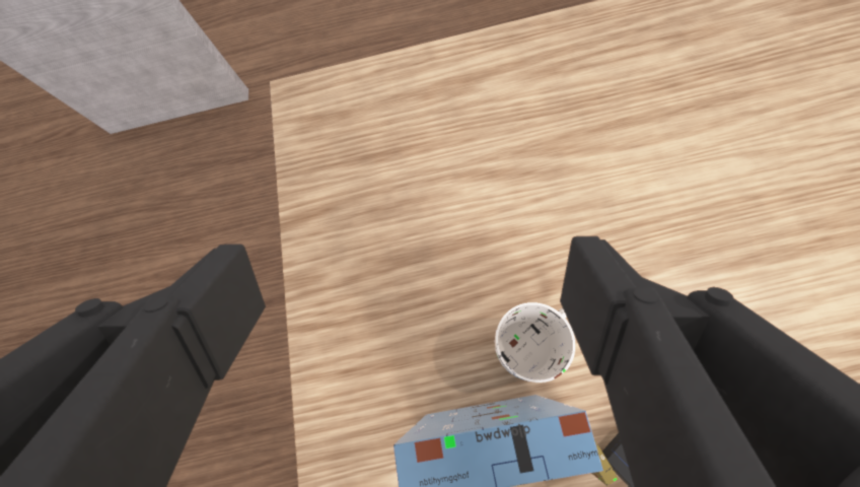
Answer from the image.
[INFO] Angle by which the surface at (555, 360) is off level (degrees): 83 deg
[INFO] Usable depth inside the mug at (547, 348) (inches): 3.6in
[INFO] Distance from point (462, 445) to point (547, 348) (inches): 10.6in
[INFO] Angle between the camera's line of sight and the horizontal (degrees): 70 deg
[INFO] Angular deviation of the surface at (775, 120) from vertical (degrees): 90 deg
